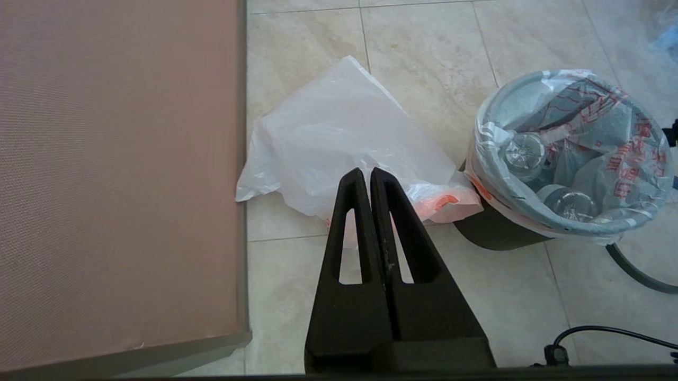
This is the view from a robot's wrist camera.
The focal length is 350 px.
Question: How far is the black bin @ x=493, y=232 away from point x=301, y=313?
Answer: 36.4 centimeters

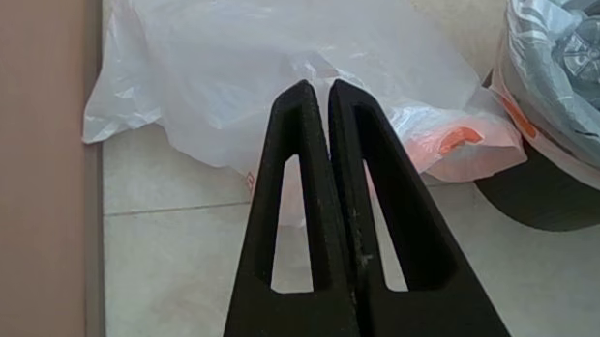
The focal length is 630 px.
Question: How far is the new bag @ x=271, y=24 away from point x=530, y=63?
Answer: 20.4 centimeters

